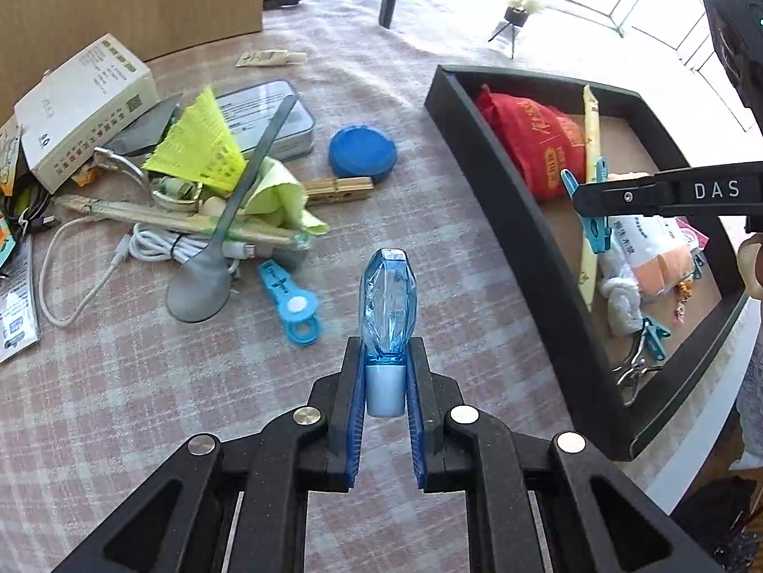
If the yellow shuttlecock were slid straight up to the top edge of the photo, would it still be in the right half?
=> no
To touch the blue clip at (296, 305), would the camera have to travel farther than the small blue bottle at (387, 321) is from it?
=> yes
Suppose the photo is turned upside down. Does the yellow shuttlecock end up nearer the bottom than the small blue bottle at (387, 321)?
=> yes
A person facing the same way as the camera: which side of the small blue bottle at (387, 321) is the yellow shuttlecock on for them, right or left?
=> left
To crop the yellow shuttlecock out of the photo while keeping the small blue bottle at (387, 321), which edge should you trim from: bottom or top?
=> top
